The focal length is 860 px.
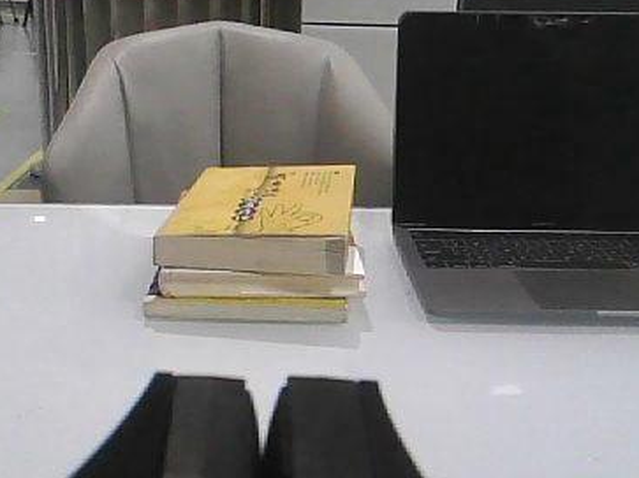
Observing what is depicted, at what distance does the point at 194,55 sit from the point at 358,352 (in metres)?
0.690

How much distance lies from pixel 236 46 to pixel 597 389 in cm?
77.7

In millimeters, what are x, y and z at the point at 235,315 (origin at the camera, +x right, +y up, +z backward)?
(-63, -58, -644)

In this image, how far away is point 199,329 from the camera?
2.065ft

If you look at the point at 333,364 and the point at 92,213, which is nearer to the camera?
the point at 333,364

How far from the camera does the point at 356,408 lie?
0.107m

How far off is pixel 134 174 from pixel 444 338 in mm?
627

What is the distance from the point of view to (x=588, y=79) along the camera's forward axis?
83.4cm

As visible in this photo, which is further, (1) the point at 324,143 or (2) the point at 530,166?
(1) the point at 324,143

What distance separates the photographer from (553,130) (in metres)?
0.839

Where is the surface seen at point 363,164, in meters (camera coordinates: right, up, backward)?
(0.057, 0.097, -1.124)

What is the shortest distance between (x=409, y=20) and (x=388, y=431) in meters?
0.749

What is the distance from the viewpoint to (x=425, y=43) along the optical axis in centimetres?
81.7

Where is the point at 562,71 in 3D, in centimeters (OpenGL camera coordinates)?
(22.7, 15.8, -83.0)

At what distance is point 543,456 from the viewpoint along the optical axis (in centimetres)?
49.2

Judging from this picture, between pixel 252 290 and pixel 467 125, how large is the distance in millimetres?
306

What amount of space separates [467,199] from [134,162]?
0.490 metres

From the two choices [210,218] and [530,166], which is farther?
[530,166]

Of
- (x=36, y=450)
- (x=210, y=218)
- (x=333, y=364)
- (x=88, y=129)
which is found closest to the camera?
(x=36, y=450)

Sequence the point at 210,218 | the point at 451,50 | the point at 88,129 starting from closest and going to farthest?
the point at 210,218
the point at 451,50
the point at 88,129

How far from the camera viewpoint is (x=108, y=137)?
110.4 cm

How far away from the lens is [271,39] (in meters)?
1.193

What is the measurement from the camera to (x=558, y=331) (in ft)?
2.135
